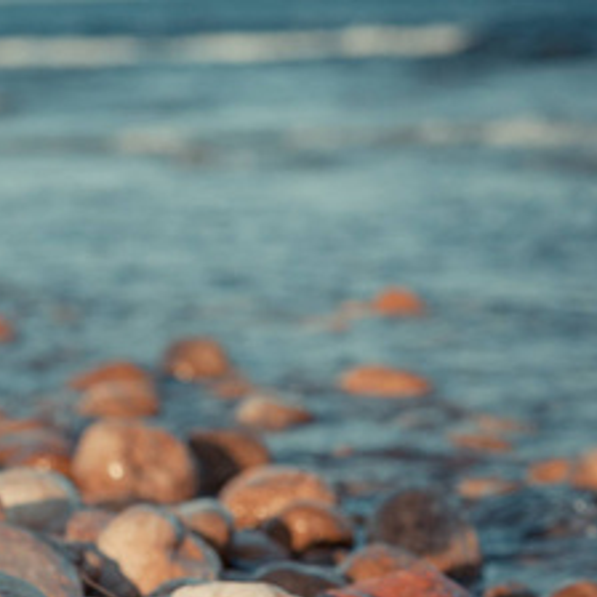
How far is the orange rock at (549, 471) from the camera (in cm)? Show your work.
Edges: (527, 473), (572, 469)
Physical size ≈ 25.1 cm
Size in pixels = sqrt((572 - 527)^2 + (473 - 469)^2) = 45 px
Focal length ≈ 1300 px
Depth = focal length * physical size / size in pixels = 1300 * 25.1 / 45 = 725.1 cm
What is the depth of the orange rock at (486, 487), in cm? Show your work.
Edges: (456, 487), (516, 487)
Physical size ≈ 32.5 cm
Size in pixels = 516 - 456 = 60 px
Depth = focal length * physical size / size in pixels = 1300 * 32.5 / 60 = 704.2 cm
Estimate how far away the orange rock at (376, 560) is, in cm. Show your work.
Edges: (343, 575), (411, 552)
Physical size ≈ 30.2 cm
Size in pixels = sqrt((411 - 343)^2 + (575 - 552)^2) = 72 px
Depth = focal length * physical size / size in pixels = 1300 * 30.2 / 72 = 545.3 cm
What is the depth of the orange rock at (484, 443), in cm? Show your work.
Edges: (451, 439), (511, 444)
Physical size ≈ 36.0 cm
Size in pixels = sqrt((511 - 451)^2 + (444 - 439)^2) = 60 px
Depth = focal length * physical size / size in pixels = 1300 * 36.0 / 60 = 780.0 cm
